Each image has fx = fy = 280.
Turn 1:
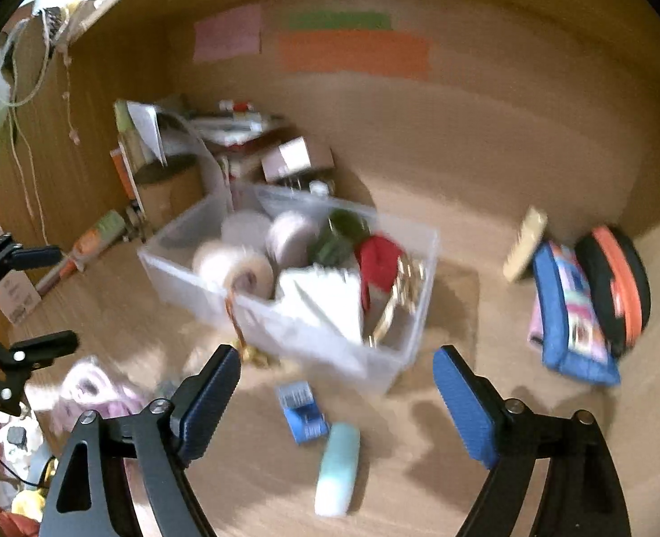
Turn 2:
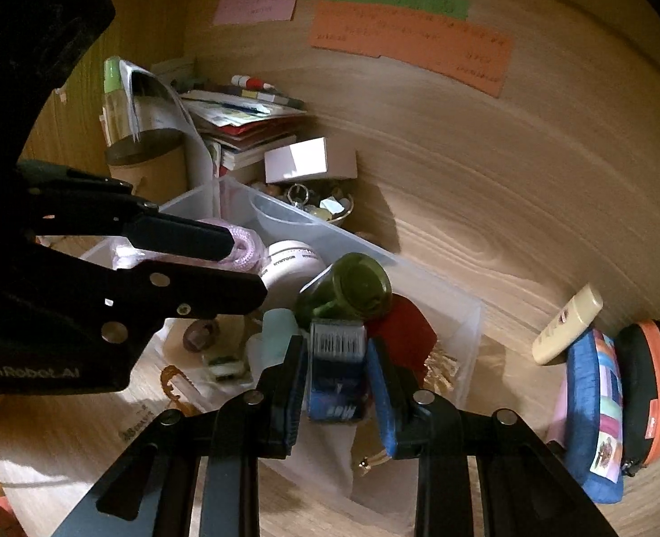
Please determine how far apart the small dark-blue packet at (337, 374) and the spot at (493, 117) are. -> 0.245 metres
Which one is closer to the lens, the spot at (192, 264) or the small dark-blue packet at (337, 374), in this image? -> the small dark-blue packet at (337, 374)
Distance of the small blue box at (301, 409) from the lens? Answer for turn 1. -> 0.193 metres
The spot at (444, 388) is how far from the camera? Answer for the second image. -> 0.129 metres
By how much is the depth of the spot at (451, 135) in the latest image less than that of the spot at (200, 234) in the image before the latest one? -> 0.069 metres
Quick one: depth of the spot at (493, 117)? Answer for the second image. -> 0.192 metres
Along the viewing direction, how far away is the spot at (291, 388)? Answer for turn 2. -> 0.084 metres
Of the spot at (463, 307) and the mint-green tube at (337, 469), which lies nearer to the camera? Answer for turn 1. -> the mint-green tube at (337, 469)
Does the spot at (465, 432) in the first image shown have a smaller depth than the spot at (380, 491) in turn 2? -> yes
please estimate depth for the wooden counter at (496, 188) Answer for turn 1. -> 0.302 metres
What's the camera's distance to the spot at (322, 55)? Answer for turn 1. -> 0.287 metres
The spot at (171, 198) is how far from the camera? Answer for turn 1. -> 0.291 metres
